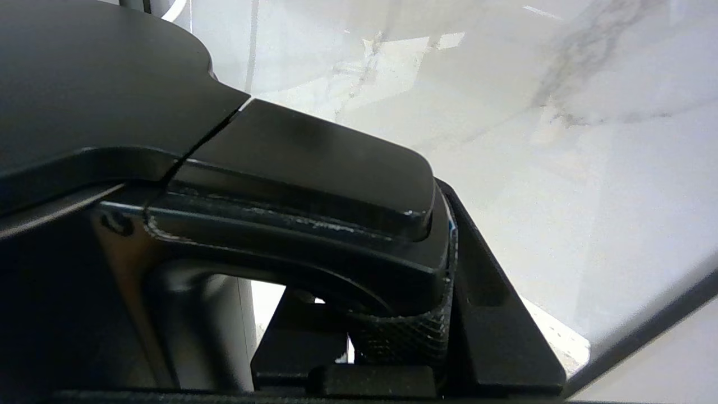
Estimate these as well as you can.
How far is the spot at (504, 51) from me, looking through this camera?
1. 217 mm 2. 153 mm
1.
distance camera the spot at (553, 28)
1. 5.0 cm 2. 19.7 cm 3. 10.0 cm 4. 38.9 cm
2.
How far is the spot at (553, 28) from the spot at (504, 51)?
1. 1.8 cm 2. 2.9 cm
2.
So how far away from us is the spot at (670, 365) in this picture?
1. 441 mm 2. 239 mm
2.
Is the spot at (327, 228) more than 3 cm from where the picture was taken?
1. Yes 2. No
1.
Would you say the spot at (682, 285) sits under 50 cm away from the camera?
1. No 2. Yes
2.
